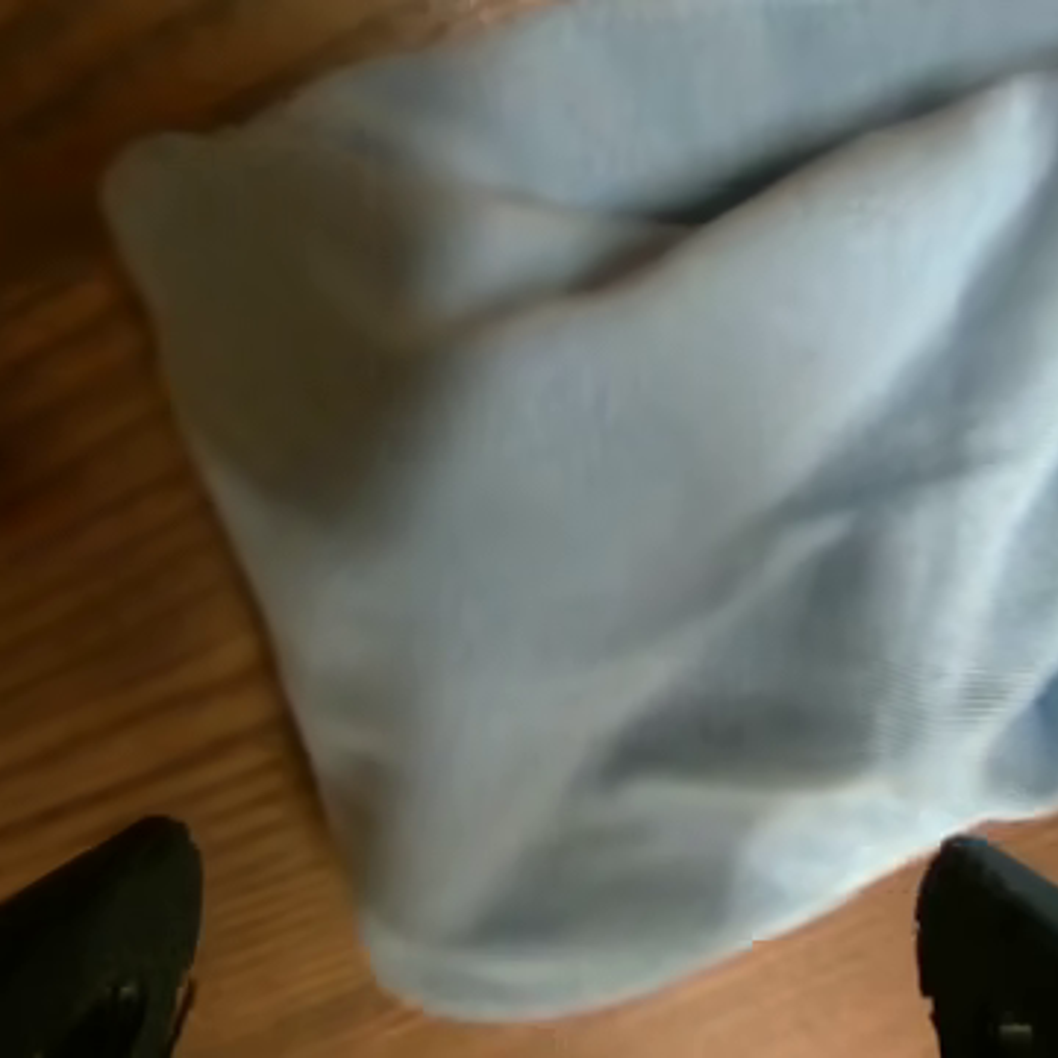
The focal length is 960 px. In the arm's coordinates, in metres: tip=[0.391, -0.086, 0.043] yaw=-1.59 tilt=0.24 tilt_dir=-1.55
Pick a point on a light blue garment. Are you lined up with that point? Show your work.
Light blue garment: pixel (836, 371)
Spot straight below the gripper: (514, 732)
Error right in the image: about 0.034 m
Error up in the image: about 0.044 m
Image right, in the arm's axes = (cos(yaw), sin(yaw)) = (cos(-1.59), sin(-1.59)) = (-0.019, -1.000)
Image up, in the arm's axes = (-sin(yaw), cos(yaw)) = (1.000, -0.019)
Move = error right * image right + error up * image up = 0.034 * (-0.019, -1.000) + 0.044 * (1.000, -0.019) = (0.043, -0.035) m
Target = tip + move = (0.391, -0.086) + (0.043, -0.035) = (0.434, -0.121) m
Length of the move = sqrt(0.043^2 + (-0.035)^2) = 0.055 m
Lined up (within 0.02 m)? 0.055 >= 0.02, so no
